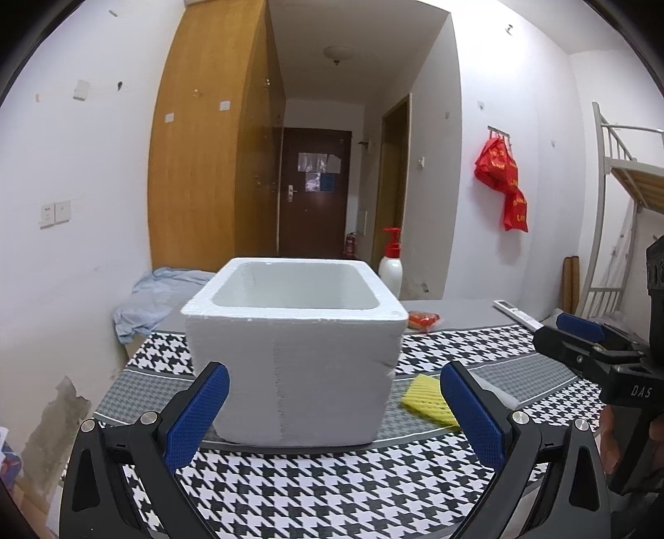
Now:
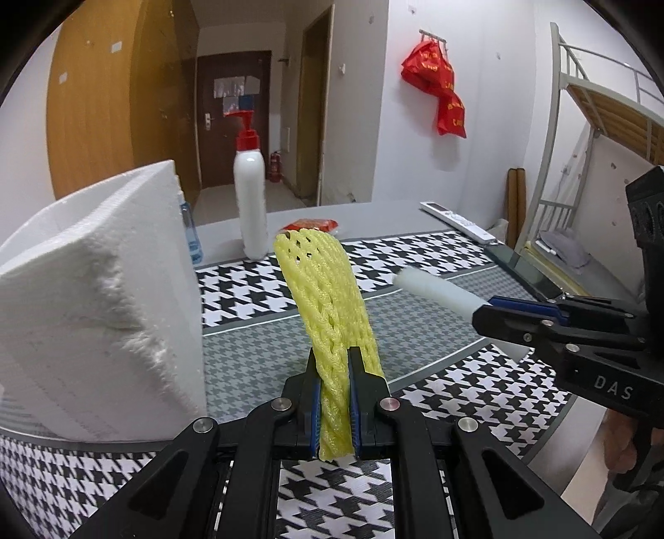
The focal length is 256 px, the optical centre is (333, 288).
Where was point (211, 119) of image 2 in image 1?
[293, 191]
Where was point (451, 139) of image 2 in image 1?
[515, 234]
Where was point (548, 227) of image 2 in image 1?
[597, 312]
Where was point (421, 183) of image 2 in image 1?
[487, 277]
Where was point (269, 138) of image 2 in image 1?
[346, 218]
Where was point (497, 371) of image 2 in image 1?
[543, 415]
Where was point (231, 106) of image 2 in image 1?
[313, 182]
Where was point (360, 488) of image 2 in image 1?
[469, 471]
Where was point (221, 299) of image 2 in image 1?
hidden
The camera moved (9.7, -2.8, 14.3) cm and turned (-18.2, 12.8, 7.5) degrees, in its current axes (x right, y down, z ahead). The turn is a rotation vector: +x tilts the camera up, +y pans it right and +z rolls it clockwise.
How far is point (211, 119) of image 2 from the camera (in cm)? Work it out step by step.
In image 1: (293, 191)
Lens distortion: too large to triangulate
Depth ≈ 264.2 cm
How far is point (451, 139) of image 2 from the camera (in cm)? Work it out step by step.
In image 1: (515, 234)
Lens distortion: too large to triangulate
Depth ≈ 130.3 cm
